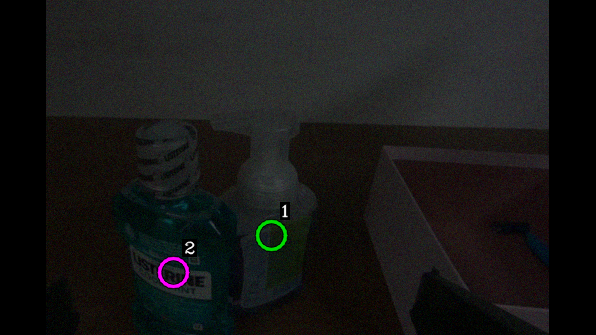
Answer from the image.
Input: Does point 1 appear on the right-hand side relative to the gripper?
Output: Yes.
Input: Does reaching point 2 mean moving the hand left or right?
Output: Left.
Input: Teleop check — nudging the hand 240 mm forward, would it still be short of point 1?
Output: No.
